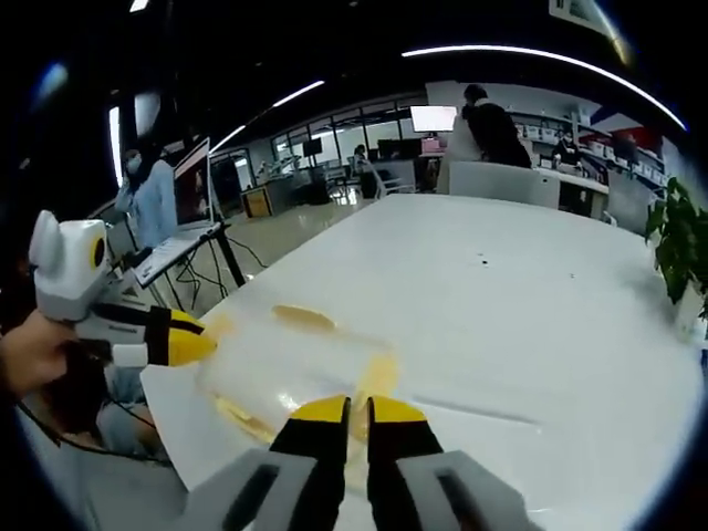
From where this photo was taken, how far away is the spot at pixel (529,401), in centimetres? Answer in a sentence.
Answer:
The range from the camera to the spot at pixel (529,401) is 17.6 centimetres.
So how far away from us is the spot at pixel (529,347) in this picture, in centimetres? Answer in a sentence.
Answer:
The spot at pixel (529,347) has a depth from the camera of 23.4 centimetres.
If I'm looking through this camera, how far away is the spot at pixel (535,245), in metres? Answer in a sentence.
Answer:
From the viewpoint of this photo, the spot at pixel (535,245) is 0.453 metres away.
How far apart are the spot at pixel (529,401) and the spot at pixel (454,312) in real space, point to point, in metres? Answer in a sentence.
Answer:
The distance from the spot at pixel (529,401) to the spot at pixel (454,312) is 0.176 metres.
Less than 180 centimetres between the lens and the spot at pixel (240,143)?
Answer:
No
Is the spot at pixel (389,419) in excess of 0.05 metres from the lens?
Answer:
Yes
